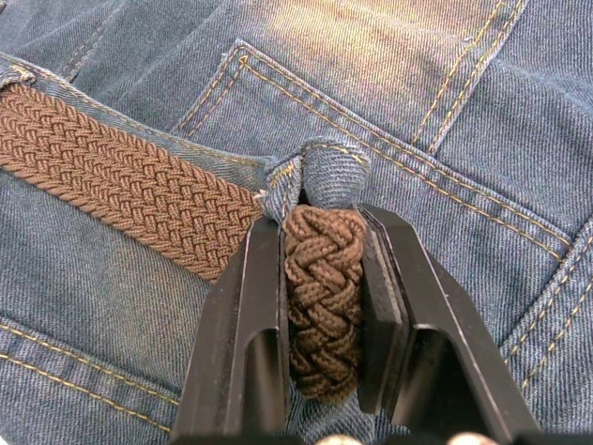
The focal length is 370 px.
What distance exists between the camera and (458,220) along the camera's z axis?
104 mm

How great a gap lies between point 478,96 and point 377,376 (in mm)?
94

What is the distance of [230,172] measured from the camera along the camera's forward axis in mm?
105

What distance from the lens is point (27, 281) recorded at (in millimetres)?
105

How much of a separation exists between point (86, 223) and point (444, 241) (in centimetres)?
10.1

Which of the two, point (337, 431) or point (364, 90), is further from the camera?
point (364, 90)

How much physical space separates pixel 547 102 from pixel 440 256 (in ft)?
0.192

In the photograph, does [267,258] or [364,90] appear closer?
[267,258]

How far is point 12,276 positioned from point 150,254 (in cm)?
4.4

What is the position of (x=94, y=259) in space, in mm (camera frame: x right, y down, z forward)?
(-56, 10, 101)

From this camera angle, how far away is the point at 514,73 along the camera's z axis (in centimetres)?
11.4

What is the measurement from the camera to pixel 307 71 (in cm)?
12.3

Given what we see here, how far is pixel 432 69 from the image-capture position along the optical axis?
11.8 cm

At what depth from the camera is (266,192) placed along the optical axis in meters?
0.083

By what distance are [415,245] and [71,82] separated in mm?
138

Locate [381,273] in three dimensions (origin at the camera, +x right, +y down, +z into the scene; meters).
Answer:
(0.015, 0.009, 0.066)

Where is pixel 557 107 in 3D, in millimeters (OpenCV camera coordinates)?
(78, -34, 108)

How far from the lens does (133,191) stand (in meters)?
0.102

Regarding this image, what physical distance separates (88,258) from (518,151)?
128 millimetres

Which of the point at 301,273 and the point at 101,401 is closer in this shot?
the point at 301,273

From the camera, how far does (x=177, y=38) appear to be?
0.137 meters
